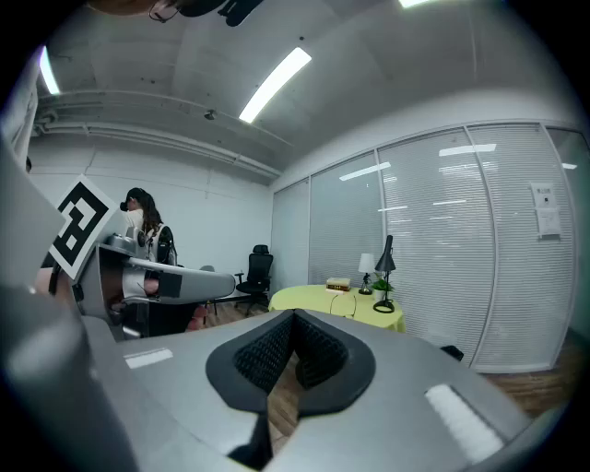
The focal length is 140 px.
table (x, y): (x=336, y=300)
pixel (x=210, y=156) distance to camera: 2.0 metres
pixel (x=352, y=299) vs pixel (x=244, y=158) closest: Pixel (x=352, y=299)
